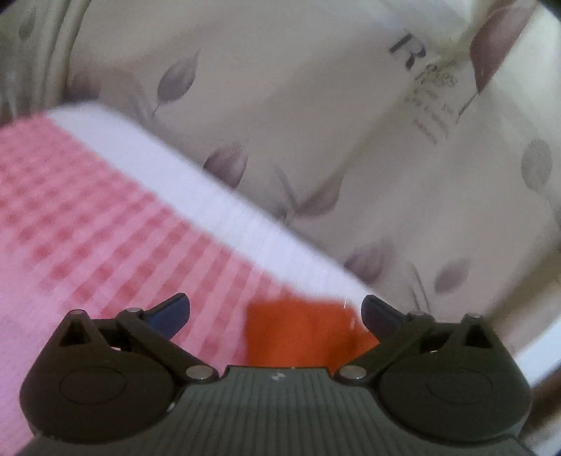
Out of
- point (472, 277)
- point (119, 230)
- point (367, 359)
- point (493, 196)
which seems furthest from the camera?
point (472, 277)

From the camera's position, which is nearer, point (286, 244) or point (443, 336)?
point (443, 336)

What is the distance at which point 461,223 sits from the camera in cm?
30.1

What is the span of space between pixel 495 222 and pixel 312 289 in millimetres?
294

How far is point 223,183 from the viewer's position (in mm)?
365

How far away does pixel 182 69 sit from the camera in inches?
11.52

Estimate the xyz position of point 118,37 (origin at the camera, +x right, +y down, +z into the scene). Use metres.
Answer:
(-0.232, -0.287, 0.246)

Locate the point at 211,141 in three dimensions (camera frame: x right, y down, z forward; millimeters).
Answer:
(-90, -125, 340)

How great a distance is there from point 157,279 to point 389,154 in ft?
0.916

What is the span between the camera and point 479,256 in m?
0.315

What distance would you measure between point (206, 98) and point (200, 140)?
6.1 cm

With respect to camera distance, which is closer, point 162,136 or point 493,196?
point 493,196

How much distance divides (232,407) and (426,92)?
12.73 inches

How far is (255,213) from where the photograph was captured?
36.0 centimetres

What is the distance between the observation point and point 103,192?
22.3 centimetres

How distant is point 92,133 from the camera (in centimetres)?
27.2

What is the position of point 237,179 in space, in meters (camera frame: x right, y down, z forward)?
(-0.055, -0.073, 0.357)

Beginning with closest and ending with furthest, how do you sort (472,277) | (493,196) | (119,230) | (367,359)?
(367,359) → (119,230) → (493,196) → (472,277)

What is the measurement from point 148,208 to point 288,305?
17.7cm

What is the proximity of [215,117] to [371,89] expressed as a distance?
0.668ft

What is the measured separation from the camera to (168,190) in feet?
0.950

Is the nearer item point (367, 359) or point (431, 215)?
point (367, 359)

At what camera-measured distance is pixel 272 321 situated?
0.234 meters
